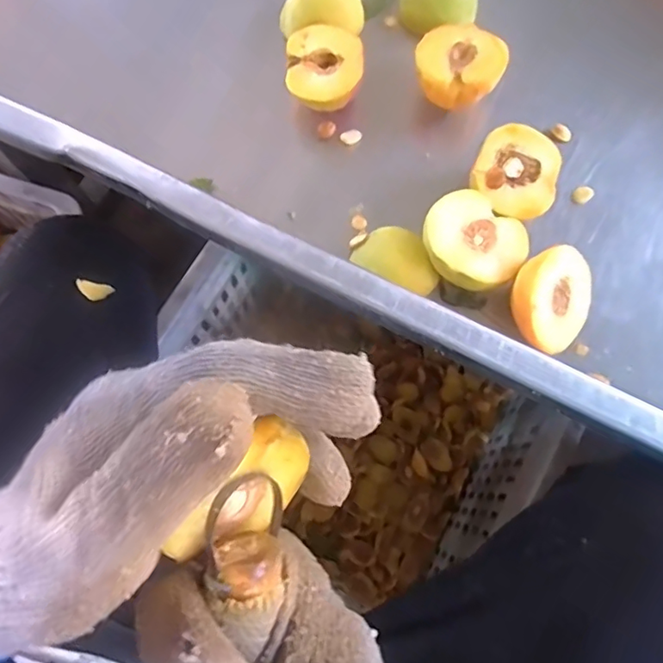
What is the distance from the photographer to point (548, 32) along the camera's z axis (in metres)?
0.459

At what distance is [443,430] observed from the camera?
2.265 ft

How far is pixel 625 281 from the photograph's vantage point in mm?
382

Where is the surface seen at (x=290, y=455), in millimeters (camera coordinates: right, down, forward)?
(-14, 42, 193)

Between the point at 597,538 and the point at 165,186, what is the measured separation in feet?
1.033

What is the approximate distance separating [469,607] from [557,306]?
183 mm

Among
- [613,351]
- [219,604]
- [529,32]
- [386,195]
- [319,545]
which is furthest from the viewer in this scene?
[319,545]

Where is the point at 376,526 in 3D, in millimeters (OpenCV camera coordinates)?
(52, 224, 643)

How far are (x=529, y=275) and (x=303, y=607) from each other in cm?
23.0

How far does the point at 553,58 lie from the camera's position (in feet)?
1.467

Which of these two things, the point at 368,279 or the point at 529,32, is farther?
the point at 529,32

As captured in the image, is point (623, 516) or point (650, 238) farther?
point (650, 238)

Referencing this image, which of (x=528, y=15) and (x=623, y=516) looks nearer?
(x=623, y=516)

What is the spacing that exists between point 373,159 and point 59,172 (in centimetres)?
36.6

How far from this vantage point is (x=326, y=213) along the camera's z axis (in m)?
0.410

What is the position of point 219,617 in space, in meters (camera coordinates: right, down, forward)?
(-0.036, 0.091, 0.177)

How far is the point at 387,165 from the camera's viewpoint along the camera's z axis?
1.327ft

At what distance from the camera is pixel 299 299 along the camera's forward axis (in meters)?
0.713

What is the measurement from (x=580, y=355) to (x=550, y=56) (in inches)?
9.81

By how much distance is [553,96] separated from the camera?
43.4 cm

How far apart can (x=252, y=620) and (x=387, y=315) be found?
18.4 cm

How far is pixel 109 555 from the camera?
5.87 inches

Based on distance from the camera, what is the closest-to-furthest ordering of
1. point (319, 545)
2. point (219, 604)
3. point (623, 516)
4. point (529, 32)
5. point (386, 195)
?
point (219, 604) → point (623, 516) → point (386, 195) → point (529, 32) → point (319, 545)
